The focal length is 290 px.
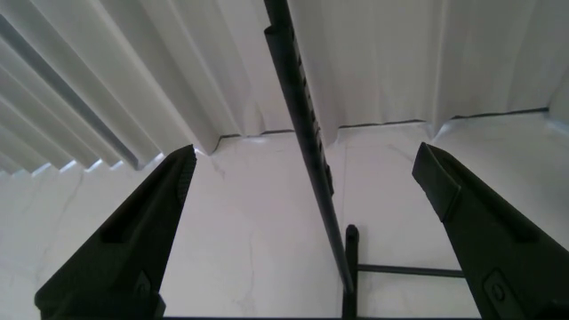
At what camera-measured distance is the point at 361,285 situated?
2.574ft

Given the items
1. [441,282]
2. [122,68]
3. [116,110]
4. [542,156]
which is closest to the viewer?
[441,282]

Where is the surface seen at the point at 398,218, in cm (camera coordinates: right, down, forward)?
(35.6, 17.3, 88.0)

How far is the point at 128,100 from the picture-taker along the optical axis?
3.748 ft

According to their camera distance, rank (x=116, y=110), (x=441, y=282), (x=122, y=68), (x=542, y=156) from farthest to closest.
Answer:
1. (x=116, y=110)
2. (x=122, y=68)
3. (x=542, y=156)
4. (x=441, y=282)

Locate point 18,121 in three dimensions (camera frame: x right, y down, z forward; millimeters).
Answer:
(-1275, -196, 1373)

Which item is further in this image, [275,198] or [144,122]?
[144,122]

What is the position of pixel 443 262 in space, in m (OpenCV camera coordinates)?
(0.430, 0.270, 0.765)

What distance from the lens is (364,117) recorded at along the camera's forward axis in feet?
3.776

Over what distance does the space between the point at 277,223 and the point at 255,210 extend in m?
0.107

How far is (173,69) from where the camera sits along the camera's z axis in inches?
42.87

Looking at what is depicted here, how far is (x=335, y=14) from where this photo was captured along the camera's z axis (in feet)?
2.931

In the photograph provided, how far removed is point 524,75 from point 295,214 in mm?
881

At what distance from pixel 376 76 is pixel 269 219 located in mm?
631

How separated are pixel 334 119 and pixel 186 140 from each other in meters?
0.654

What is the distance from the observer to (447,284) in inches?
28.73

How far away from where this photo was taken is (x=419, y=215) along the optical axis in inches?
34.17

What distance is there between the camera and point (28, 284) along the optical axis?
1.105 metres

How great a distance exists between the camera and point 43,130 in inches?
53.83

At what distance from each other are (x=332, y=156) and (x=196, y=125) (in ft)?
1.899

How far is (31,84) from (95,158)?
439 mm

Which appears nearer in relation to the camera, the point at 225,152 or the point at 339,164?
the point at 339,164

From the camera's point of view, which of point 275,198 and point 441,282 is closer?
point 441,282
